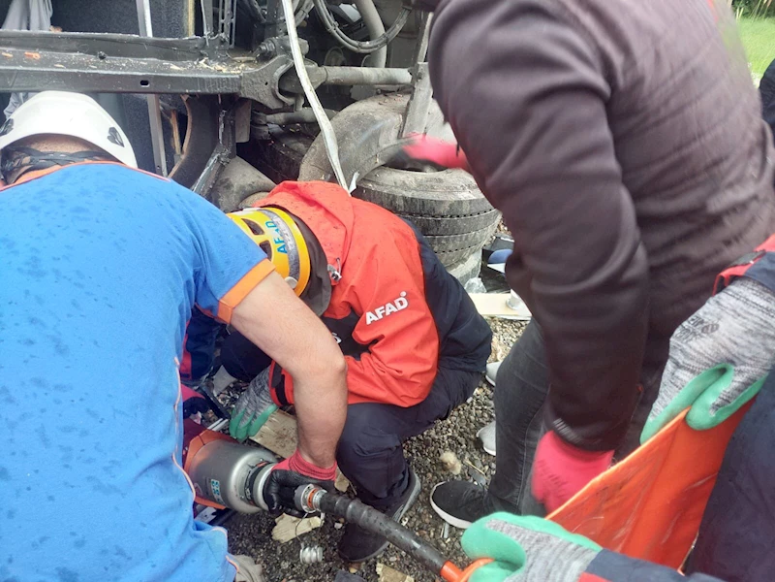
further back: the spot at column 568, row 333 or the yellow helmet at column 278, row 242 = the yellow helmet at column 278, row 242
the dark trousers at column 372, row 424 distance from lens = 2.00 meters
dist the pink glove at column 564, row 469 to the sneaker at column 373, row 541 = 0.82 meters
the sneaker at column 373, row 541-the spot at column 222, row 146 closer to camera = the sneaker at column 373, row 541
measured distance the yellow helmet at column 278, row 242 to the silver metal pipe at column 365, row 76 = 1.59 meters
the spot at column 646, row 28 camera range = 1.15 meters
